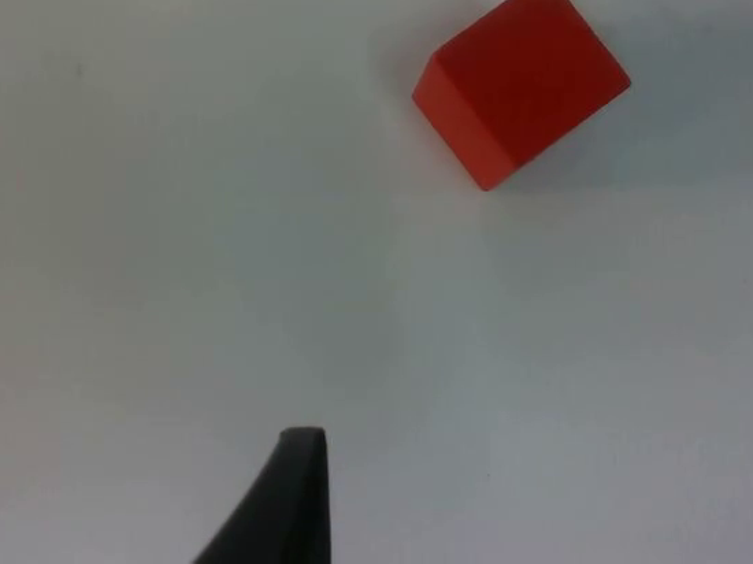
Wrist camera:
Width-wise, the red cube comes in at 6.5 centimetres.
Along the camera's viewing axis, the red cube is 28.2 centimetres out.
